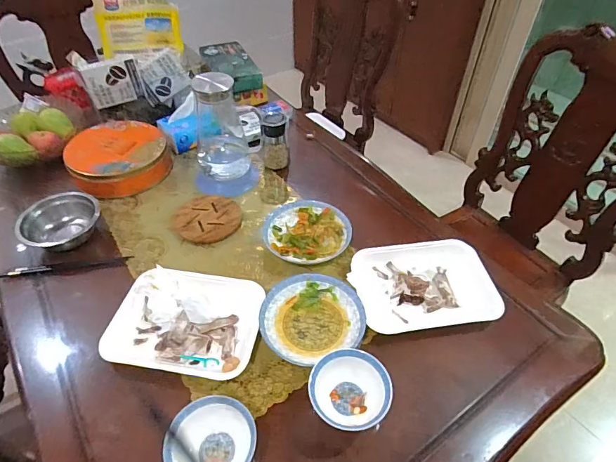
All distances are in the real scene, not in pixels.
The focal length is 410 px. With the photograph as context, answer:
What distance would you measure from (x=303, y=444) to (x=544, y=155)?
1.080m

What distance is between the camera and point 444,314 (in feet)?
2.393

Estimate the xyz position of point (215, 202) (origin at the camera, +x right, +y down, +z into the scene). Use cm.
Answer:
(-21.4, -6.6, 93.8)

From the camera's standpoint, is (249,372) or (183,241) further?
(183,241)

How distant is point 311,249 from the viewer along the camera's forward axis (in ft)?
2.708

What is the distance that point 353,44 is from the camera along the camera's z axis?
160.6 centimetres

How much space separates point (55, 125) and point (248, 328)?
0.820m

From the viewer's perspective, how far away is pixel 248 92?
48.60 inches

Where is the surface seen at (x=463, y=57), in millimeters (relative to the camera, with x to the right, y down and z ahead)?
(837, -934, 2193)

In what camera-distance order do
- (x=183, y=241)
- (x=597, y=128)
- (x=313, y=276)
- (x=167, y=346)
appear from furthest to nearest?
(x=597, y=128)
(x=183, y=241)
(x=313, y=276)
(x=167, y=346)

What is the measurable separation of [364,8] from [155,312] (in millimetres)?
1329

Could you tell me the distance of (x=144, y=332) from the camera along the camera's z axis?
0.699m

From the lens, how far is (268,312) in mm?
705

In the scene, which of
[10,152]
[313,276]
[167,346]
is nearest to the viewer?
[167,346]

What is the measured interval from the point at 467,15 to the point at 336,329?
2006 millimetres

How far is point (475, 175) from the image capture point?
1408 mm

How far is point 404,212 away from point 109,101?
831mm

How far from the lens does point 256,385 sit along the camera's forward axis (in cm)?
64.1

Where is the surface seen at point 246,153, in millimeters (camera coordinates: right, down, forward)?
(-154, -193, 1011)

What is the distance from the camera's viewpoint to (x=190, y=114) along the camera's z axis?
1.064 metres

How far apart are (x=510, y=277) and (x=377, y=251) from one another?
26.1 centimetres

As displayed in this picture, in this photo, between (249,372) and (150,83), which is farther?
(150,83)
